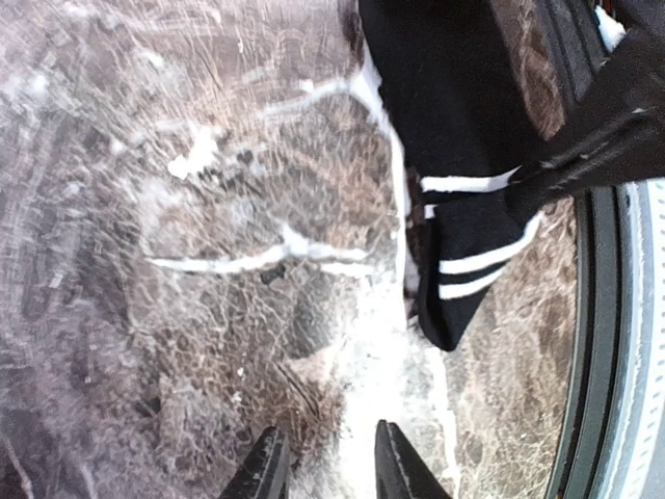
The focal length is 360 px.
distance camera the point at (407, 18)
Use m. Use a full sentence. The distance between the lens and the point at (407, 18) is 0.133 meters.
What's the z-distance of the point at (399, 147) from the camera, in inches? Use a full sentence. The camera is separated from the point at (399, 147) by 5.0 inches.
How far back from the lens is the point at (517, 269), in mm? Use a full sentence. The estimated depth of the point at (517, 269) from the camera is 134 millimeters.
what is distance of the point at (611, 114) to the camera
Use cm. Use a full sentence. From where the picture was taken, the point at (611, 114) is about 8.2 centimeters away.
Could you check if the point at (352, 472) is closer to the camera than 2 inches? No
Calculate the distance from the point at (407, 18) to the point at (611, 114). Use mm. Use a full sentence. The segment joining the point at (407, 18) and the point at (611, 114) has a length of 96 millimeters.
